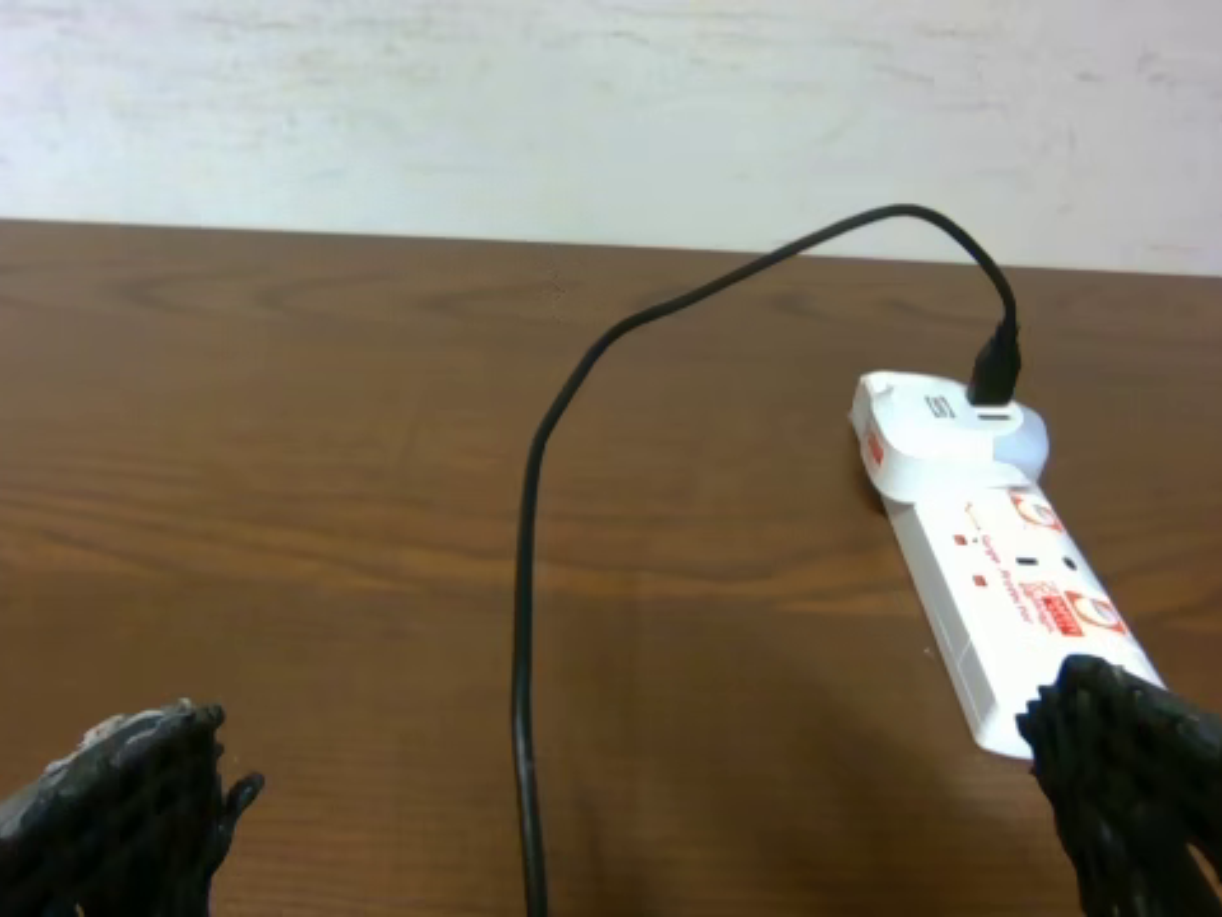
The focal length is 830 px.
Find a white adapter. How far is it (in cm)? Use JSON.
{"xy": [1011, 594], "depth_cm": 28.4}
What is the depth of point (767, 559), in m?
0.340
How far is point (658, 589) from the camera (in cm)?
32.5
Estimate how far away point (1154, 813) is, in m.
0.075
